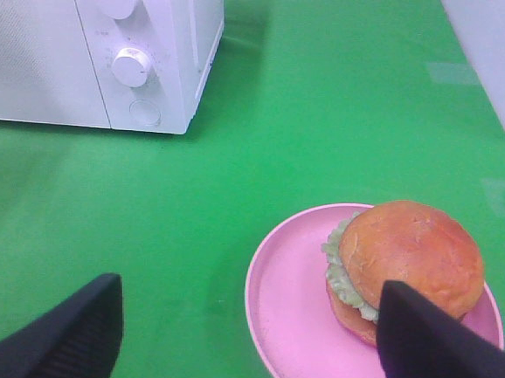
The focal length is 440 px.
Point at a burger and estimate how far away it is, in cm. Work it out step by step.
Location: (408, 257)
Edges: (328, 289), (476, 245)
Span in pixels = sqrt((476 - 328)^2 + (289 - 245)^2) = 154 px
Actual span ≈ 11.2 cm
Distance = focal length * actual span / span in pixels = 440 * 11.2 / 154 = 32.0 cm
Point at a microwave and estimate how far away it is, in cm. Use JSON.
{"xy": [90, 61], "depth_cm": 45.5}
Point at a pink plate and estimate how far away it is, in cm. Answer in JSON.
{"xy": [281, 305], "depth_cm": 38.1}
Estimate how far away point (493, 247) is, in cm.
42.9
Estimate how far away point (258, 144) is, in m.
0.531
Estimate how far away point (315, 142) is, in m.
0.533
